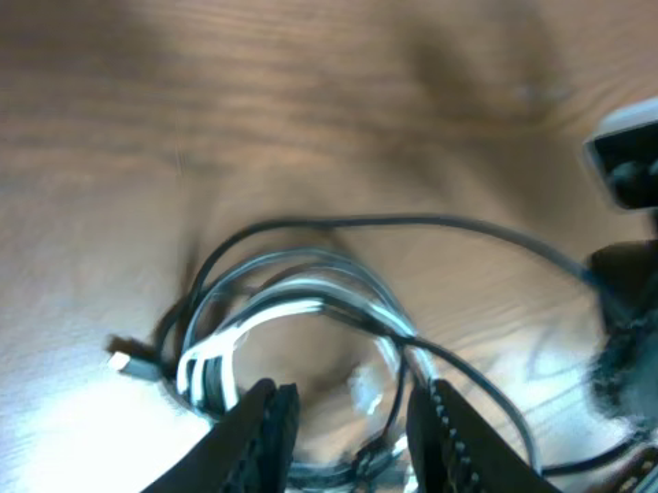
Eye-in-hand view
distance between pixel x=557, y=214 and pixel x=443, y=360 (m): 0.20
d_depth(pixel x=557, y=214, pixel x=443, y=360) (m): 0.09
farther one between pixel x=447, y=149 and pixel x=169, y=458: pixel x=447, y=149
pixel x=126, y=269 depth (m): 0.23
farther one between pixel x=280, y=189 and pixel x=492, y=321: pixel x=492, y=321
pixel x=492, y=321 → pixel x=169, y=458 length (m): 0.27
